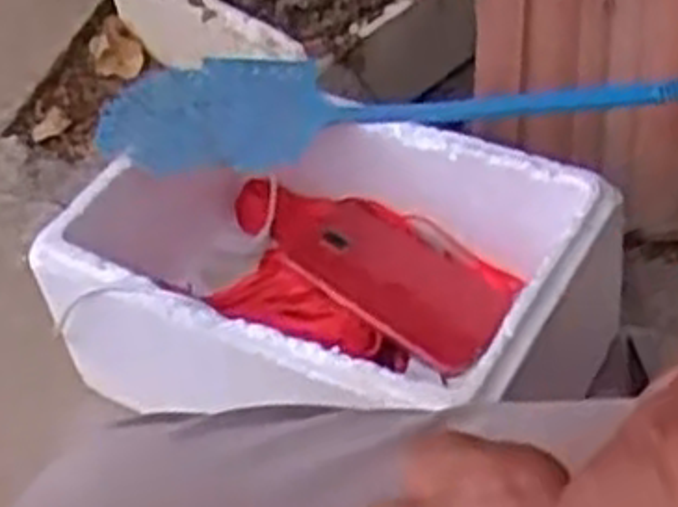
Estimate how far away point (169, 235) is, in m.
0.801
